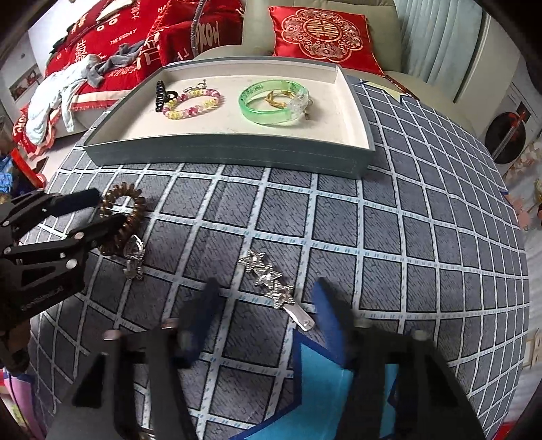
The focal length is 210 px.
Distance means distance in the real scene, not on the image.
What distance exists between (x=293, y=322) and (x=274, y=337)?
0.57 inches

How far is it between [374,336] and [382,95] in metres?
0.361

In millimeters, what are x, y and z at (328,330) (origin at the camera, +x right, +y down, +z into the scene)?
(29, 46, 85)

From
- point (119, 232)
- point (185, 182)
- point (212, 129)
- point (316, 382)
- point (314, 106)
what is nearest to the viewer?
point (316, 382)

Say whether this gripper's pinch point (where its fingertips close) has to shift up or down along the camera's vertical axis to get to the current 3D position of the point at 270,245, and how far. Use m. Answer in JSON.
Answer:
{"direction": "up", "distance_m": 0.027}

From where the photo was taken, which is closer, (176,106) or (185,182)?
(185,182)

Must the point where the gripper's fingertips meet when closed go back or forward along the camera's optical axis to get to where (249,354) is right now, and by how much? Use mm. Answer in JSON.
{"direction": "back", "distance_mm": 21}

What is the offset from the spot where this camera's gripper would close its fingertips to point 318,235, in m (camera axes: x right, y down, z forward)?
(0.036, -0.034, 0.012)

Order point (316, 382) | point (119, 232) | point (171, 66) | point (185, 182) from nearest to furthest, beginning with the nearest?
point (316, 382), point (119, 232), point (185, 182), point (171, 66)

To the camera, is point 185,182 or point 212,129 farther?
point 212,129

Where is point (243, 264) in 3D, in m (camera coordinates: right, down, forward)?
(-0.014, 0.021, 0.132)

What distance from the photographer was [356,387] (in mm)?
45

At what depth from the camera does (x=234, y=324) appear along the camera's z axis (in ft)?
0.381

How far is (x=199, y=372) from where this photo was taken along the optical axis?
10.2cm

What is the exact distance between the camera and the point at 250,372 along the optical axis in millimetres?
103

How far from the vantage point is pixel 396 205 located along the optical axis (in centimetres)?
15.4

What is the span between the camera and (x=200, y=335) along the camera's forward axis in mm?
75

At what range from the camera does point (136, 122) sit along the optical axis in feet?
0.686

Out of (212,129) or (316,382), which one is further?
(212,129)

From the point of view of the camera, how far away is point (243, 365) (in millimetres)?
105

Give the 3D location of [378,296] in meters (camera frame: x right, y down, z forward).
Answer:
(0.077, 0.044, 0.122)

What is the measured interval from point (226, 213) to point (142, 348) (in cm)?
10.7

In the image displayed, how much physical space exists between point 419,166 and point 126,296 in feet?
0.997

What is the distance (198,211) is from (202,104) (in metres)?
0.142

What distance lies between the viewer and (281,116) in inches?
6.99

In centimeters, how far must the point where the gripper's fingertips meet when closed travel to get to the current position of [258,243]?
3.0

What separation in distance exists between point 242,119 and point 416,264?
21.2 centimetres
